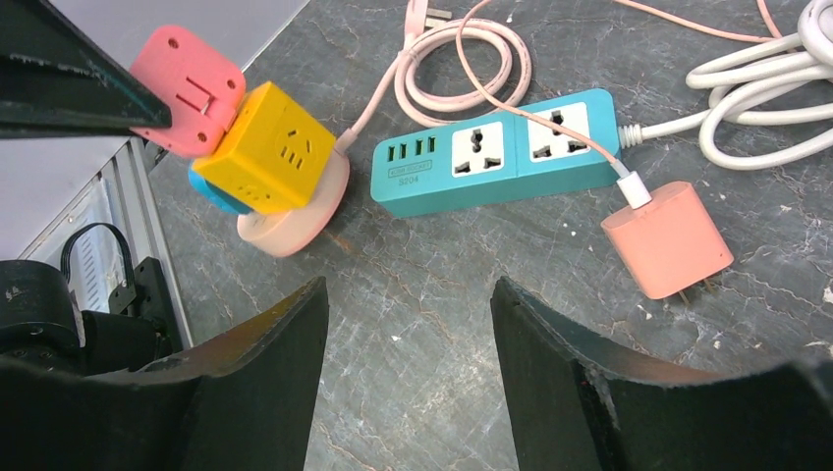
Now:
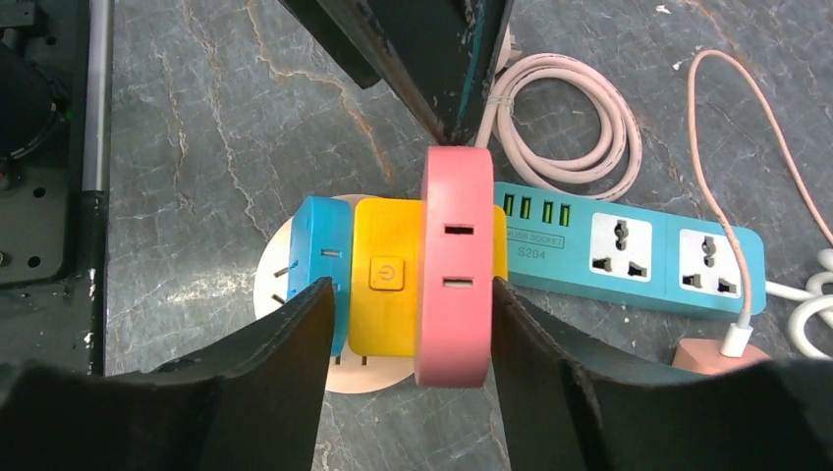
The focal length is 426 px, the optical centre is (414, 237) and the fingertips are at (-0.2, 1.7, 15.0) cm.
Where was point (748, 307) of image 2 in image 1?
[609, 155]
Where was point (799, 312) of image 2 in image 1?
[701, 135]
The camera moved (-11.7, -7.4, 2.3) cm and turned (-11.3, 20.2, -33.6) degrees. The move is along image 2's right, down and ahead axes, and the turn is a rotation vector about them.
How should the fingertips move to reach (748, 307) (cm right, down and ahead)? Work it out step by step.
Match in image 1: (609, 155)
Lens distortion: small
With the camera's turn undone = (609, 155) rotated by (11.3, -20.2, 33.6) degrees = (492, 156)
Disparity in x = 492 − 748 = -256 px
Pixels from centre = 492 − 414 = 78 px
Depth = (focal length × move right − pixels from centre × move ahead) / disparity = (426 × (-11.7) − 78 × 2.3) / (-256) = (-4984.2 − 179.4) / (-256) = -5163.6 / (-256) = 20.2 cm
Right of the camera ≈ 16.0 cm
Down from the camera ≈ 3.4 cm
Offset = (right, down, depth) − fingertips = (16.0, 3.4, 20.2) − (-0.2, 1.7, 15.0) = (16.2, 1.7, 5.2) cm
Is that point where the fingertips would close? no
